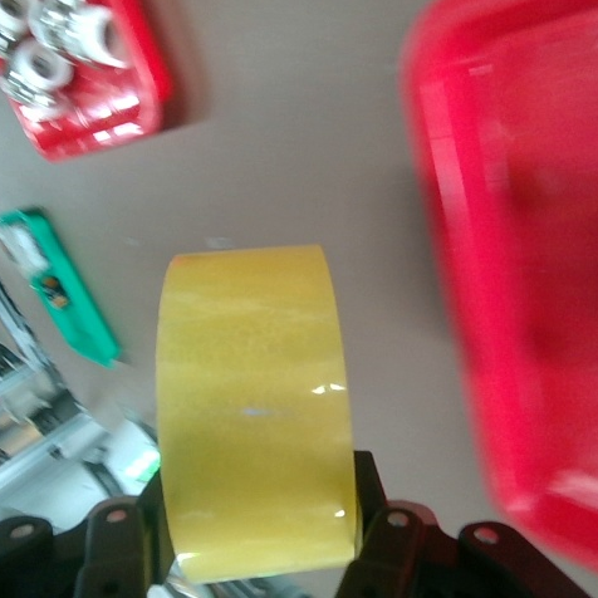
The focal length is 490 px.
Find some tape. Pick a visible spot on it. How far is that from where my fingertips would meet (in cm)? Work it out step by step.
Where the fingertips would meet: at (275, 475), depth ≈ 16.4 cm
Tape: at (258, 459), depth ≈ 12.3 cm
Ahead = object depth - fingertip depth = 12.3 - 16.4 = -4.1 cm
Right of the fingertips ≈ -0.2 cm
Down from the fingertips ≈ -1.9 cm
Total distance = sqrt(ahead^2 + right^2 + down^2) = sqrt((-4.1)^2 + (-0.2)^2 + (-1.9)^2) = 4.5 cm
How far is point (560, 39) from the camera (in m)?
0.196
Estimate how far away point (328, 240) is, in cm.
36.0
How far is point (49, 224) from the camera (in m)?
0.827
